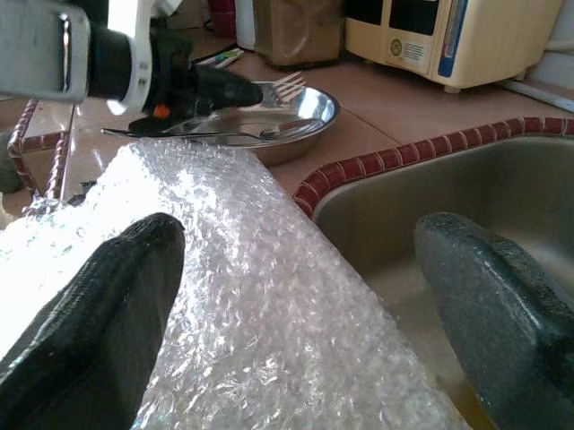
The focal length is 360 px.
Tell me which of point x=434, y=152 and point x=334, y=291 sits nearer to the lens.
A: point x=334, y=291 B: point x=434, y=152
A

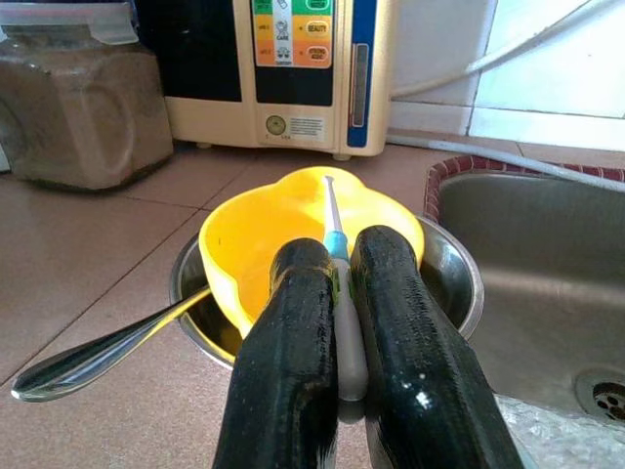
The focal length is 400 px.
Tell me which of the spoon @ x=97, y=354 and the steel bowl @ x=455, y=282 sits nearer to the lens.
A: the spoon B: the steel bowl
A

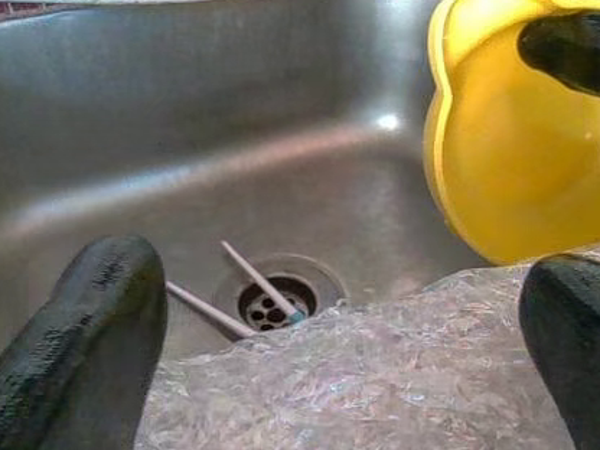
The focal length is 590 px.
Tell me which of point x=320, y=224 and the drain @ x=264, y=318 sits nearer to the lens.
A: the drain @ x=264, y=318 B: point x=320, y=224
A

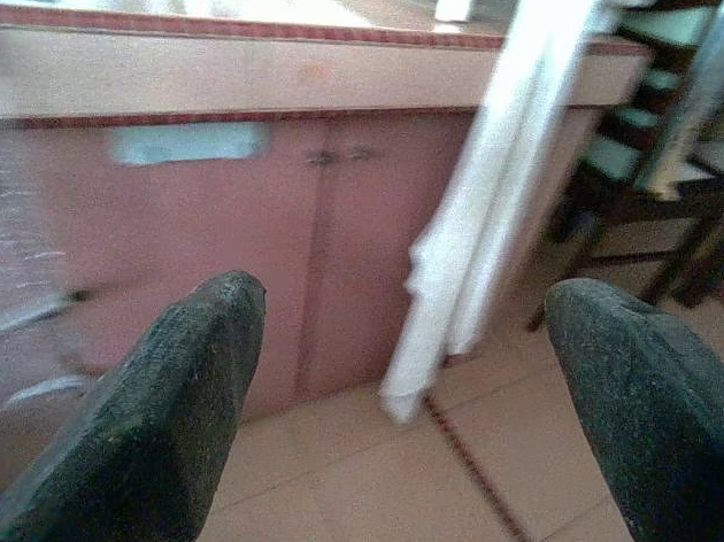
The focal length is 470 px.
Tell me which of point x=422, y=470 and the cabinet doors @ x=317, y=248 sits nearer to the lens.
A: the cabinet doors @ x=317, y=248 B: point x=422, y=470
A

